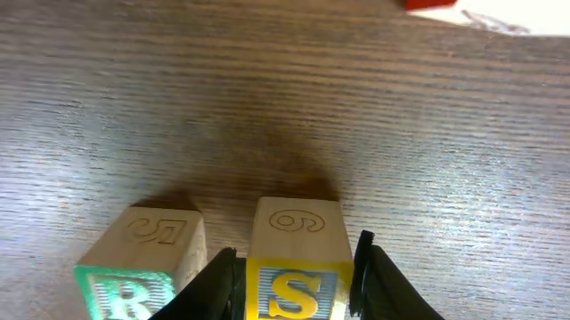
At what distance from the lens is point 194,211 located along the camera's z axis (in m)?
0.11

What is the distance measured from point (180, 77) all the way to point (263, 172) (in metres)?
0.04

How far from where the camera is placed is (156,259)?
0.09 meters

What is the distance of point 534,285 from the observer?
11.9 centimetres

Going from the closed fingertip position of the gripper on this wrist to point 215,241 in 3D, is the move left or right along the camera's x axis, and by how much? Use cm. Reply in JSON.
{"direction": "left", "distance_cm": 2.6}

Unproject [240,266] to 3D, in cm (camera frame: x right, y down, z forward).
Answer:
(-1.3, 3.3, 8.7)

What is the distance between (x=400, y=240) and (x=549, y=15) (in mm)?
83

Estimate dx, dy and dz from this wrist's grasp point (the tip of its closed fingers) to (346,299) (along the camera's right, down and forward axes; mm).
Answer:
(18, 4, -15)

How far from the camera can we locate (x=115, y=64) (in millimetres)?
90

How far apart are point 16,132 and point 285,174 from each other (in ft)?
0.32

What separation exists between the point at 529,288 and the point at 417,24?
4.67 inches

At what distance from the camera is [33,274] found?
0.427 feet

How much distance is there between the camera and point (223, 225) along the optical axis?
0.11 metres

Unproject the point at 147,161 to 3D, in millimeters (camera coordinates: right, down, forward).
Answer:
(-48, 1, 102)

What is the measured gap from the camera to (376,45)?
0.08 metres

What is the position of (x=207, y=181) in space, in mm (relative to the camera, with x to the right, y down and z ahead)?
(-27, 8, 105)

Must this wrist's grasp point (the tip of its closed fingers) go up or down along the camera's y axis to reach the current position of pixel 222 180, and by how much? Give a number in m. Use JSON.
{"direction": "up", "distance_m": 0.027}

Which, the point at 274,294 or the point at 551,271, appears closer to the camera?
the point at 274,294

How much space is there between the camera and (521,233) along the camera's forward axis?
10.8cm

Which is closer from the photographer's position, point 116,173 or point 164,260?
point 164,260

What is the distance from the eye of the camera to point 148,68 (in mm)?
89

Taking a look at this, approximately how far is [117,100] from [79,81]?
0.01 metres

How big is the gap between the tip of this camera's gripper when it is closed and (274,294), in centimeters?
1.5
